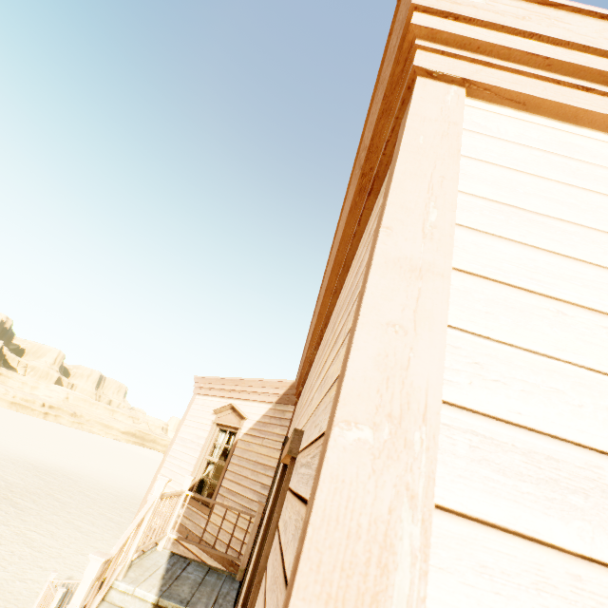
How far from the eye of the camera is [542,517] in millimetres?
498

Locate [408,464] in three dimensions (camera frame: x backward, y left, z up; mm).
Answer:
(-494, -169, -260)

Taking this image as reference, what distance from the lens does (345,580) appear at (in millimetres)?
416

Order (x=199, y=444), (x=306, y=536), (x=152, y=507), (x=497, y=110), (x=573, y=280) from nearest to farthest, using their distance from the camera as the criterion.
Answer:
(x=306, y=536), (x=573, y=280), (x=497, y=110), (x=152, y=507), (x=199, y=444)

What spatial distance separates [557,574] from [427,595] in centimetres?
21

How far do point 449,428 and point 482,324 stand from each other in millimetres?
250

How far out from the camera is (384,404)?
0.54 m

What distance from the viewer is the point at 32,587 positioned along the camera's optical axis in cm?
980

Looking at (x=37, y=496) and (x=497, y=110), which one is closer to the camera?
(x=497, y=110)

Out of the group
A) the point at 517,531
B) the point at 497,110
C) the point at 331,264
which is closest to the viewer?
the point at 517,531

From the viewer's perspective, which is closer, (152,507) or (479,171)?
(479,171)

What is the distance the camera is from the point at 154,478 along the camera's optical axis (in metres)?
8.33

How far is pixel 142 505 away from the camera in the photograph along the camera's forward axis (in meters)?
7.96

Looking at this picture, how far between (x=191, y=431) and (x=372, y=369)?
9.28 meters

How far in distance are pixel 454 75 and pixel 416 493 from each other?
4.46ft

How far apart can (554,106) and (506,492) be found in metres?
1.33

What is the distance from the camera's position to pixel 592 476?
0.54 m

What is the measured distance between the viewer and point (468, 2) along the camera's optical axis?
4.01ft

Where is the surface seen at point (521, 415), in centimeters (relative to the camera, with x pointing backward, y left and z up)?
(-58, -41, -21)

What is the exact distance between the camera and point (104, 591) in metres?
3.45

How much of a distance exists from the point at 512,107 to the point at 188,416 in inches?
388

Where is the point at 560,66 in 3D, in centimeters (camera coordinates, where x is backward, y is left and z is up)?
(-116, -98, 90)

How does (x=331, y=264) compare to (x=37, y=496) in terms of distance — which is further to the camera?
(x=37, y=496)
